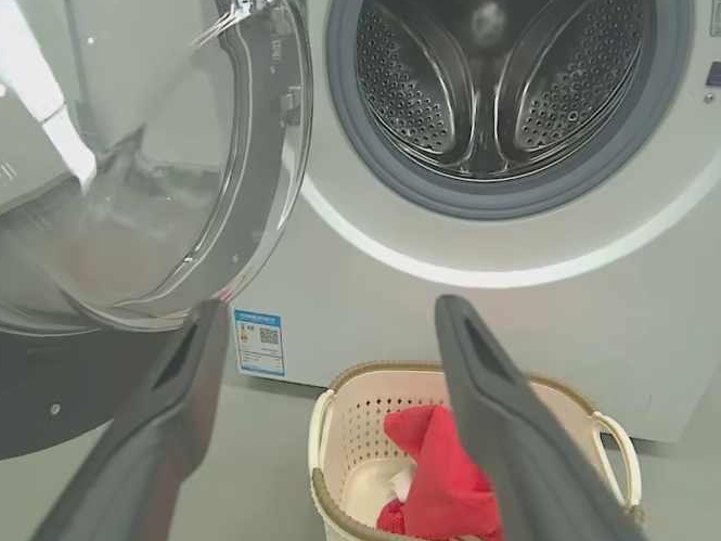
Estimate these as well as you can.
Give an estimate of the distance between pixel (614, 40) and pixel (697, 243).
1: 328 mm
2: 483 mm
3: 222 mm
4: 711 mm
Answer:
3
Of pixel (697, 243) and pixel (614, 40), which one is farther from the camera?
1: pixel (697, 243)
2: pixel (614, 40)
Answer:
1
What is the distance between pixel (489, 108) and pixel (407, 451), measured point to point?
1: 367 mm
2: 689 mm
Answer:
1
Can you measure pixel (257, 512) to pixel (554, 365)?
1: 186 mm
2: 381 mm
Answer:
2
